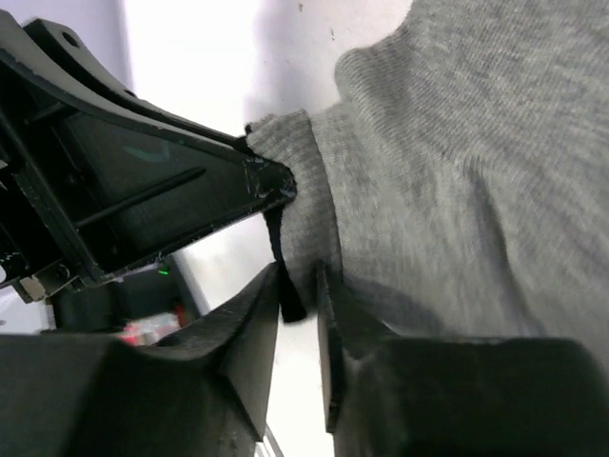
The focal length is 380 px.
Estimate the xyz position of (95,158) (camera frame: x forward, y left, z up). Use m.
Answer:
(0.141, 0.082, 0.026)

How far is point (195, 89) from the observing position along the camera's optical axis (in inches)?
11.27

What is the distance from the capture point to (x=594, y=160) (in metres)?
0.071

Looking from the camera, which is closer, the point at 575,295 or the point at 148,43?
the point at 575,295

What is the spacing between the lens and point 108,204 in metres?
0.146

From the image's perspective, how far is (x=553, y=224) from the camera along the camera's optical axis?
79mm

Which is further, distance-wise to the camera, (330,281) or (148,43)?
(148,43)

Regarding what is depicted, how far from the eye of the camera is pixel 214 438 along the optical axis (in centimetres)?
7.0

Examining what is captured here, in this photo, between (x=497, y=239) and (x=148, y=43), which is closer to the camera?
(x=497, y=239)

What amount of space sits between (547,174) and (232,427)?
84 mm

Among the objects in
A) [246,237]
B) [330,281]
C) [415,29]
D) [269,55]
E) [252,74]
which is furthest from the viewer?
[246,237]

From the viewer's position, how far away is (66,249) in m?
0.140

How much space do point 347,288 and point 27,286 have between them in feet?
0.369

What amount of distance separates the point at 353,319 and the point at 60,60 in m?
0.148

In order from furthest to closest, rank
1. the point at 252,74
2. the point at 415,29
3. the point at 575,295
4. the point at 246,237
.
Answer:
the point at 246,237, the point at 252,74, the point at 415,29, the point at 575,295

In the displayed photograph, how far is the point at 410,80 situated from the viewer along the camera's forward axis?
0.342 ft

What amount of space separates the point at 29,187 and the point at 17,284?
3.4 cm

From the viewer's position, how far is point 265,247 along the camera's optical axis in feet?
0.740

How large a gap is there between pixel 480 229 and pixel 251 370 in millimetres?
69

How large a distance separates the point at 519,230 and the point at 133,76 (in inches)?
22.59

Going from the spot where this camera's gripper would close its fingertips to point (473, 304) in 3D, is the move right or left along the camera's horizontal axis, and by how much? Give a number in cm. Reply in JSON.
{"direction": "right", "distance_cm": 4.8}

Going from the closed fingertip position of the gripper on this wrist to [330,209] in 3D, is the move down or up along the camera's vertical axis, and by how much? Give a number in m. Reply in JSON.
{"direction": "up", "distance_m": 0.025}

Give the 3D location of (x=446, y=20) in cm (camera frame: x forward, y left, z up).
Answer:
(9.1, -3.3, 5.1)

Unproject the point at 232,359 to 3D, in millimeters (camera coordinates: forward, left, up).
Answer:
(76, 16, -27)

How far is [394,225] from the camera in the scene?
11.7 centimetres

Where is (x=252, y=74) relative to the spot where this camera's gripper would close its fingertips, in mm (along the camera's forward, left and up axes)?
(46, 26, 98)

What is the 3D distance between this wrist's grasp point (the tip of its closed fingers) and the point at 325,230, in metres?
0.023
